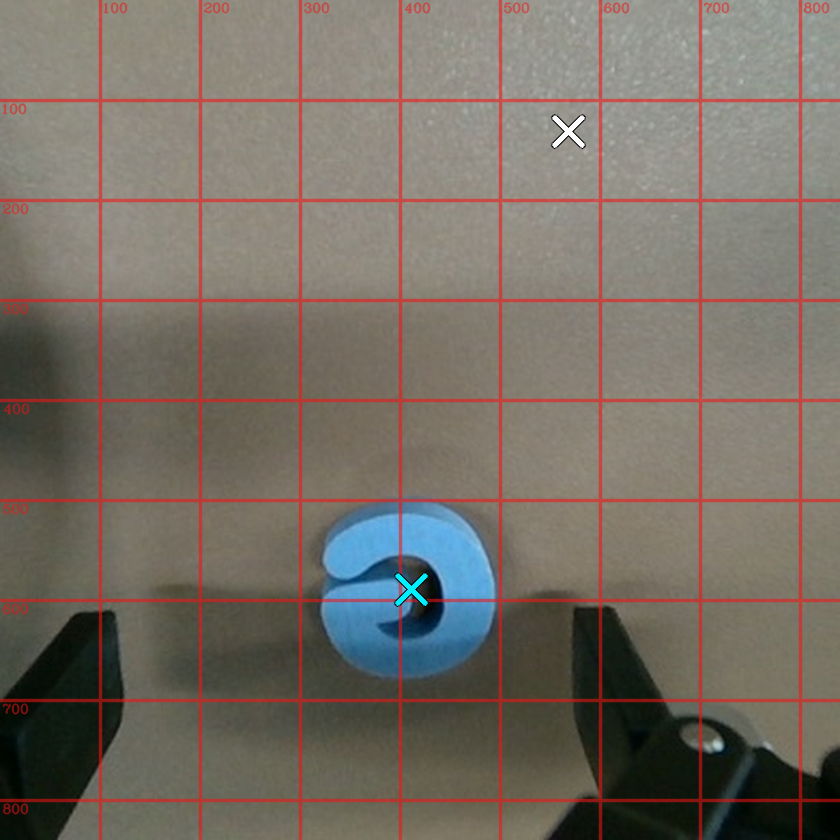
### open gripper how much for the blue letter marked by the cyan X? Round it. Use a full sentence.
The true width of the blue letter marked by the cyan X is 3 centimeters.

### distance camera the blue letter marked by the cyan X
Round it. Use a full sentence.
From the lens, the blue letter marked by the cyan X is about 15 centimeters away.

